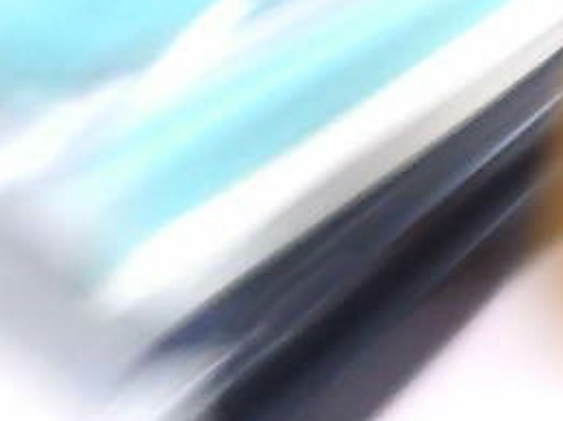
1. If I'm looking through this camera, how far away is the spot at <388, 46>, in mm? A rough figure will do. Format: JSON
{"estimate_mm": 313}
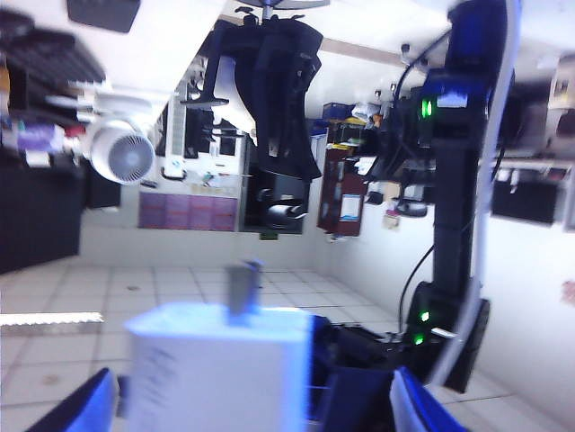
2. If I'm looking through this camera, how far away is the spot at <113, 340>, in mm? A rough figure will do. Format: JSON
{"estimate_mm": 3821}
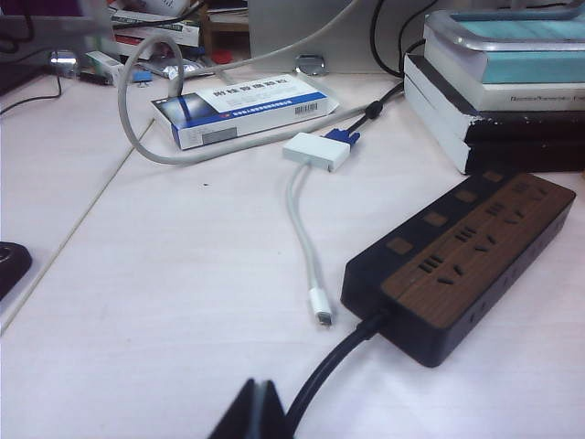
3. If I'm looking through this camera, how far away is the spot at <99, 278>, in mm? A rough figure will do. Format: JSON
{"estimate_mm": 289}
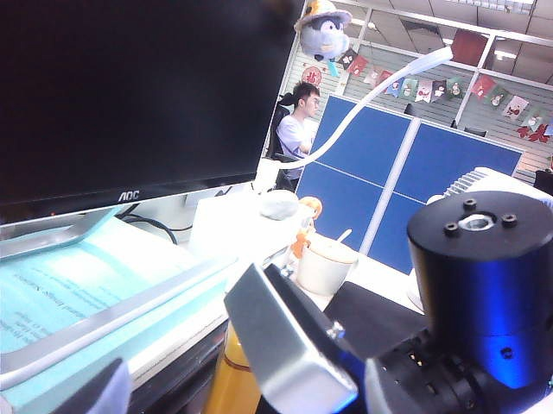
4. If I'm looking through this camera, how far away is the spot at <236, 56>, in mm? A rough figure will do. Format: JSON
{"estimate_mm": 415}
